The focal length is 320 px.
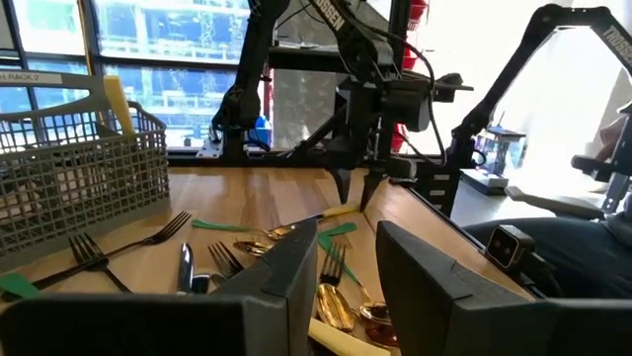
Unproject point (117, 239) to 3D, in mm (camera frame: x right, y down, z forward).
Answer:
(-276, 80, 434)

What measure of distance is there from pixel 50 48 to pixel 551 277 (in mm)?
3596

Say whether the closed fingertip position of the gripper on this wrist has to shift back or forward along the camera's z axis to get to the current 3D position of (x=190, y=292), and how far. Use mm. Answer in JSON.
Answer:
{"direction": "forward", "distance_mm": 237}

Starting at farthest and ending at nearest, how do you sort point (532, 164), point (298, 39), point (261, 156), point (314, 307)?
point (532, 164)
point (298, 39)
point (261, 156)
point (314, 307)

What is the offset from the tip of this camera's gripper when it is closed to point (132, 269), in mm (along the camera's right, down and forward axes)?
(-233, 86, 270)

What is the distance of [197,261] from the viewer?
40.2cm

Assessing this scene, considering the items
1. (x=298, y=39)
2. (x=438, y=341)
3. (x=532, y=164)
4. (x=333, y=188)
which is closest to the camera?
(x=438, y=341)

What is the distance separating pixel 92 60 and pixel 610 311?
3.502m

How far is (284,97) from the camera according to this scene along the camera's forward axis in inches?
59.39

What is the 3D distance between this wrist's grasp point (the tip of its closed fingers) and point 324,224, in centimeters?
41.2

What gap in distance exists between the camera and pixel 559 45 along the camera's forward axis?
241.3 centimetres

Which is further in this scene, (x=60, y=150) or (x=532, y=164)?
(x=532, y=164)

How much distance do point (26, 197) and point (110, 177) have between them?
90mm

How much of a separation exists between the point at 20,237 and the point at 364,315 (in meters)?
0.400

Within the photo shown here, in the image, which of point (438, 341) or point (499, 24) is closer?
point (438, 341)

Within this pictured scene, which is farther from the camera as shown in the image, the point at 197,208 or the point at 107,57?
the point at 107,57

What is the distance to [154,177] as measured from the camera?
0.502 metres

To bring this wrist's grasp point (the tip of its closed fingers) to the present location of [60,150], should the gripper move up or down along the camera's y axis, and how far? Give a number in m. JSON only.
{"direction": "up", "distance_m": 0.055}

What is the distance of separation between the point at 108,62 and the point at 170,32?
0.634 meters

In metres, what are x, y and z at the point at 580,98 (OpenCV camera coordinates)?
(1.916, -0.607, 2.314)

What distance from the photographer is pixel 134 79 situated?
2805 mm

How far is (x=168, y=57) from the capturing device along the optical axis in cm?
273.5

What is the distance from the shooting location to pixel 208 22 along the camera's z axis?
2.642 metres

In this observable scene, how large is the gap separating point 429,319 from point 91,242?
0.478 metres

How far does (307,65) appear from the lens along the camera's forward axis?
3.370ft

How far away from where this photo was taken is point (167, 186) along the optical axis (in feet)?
1.730

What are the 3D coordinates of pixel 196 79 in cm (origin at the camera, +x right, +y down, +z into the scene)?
(-108.1, -89.7, 280.8)
